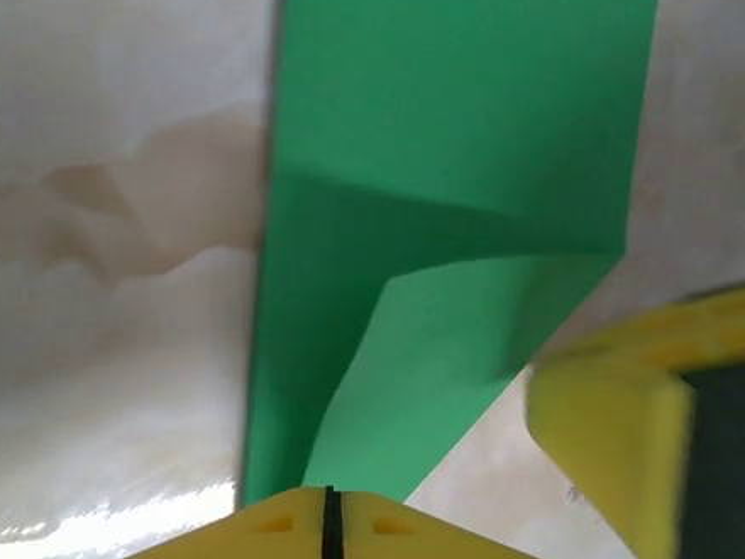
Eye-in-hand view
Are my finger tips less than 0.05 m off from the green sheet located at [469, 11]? no
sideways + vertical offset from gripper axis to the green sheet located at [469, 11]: 0.028 m to the right, 0.062 m up
